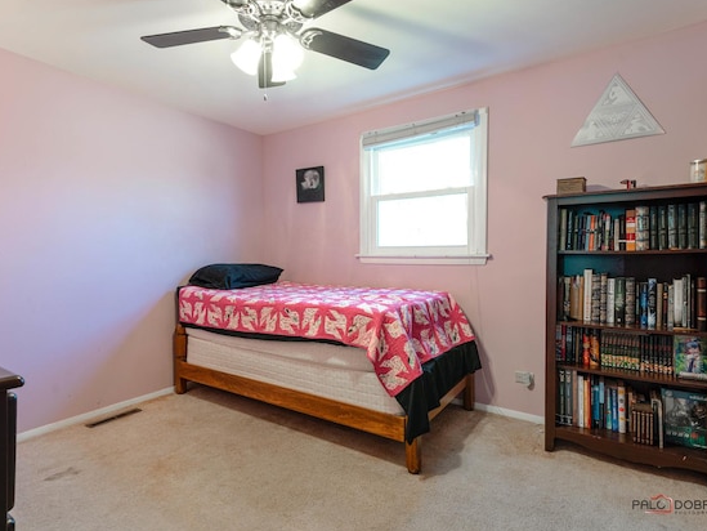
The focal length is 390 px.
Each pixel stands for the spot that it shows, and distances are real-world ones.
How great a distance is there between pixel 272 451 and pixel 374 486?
0.65 meters

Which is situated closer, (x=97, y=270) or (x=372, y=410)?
(x=372, y=410)

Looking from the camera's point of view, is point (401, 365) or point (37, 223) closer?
point (401, 365)

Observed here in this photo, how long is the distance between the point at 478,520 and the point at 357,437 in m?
0.89

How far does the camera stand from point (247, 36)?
6.88 feet

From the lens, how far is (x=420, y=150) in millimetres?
3106

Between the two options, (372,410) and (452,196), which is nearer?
(372,410)

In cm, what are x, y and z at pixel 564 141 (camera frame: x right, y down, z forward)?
(133, -78, 248)

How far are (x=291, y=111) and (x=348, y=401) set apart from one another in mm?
2425

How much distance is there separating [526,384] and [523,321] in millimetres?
423

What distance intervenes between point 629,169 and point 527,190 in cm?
55

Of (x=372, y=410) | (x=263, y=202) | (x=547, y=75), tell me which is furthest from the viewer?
(x=263, y=202)

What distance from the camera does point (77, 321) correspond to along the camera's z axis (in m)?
2.58

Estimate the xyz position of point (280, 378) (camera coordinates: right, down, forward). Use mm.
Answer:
(-474, 725, 2479)

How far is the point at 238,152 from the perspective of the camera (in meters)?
3.74

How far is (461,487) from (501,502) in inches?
7.2

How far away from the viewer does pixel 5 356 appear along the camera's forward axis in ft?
7.39

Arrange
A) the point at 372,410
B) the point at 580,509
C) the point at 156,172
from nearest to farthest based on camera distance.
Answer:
the point at 580,509 < the point at 372,410 < the point at 156,172

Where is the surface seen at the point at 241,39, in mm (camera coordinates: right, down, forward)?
(-641, -1289, 2197)

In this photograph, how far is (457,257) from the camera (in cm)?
286

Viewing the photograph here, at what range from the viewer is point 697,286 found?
1.91 metres

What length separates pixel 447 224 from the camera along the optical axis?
2.98 metres

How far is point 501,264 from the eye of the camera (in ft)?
8.89
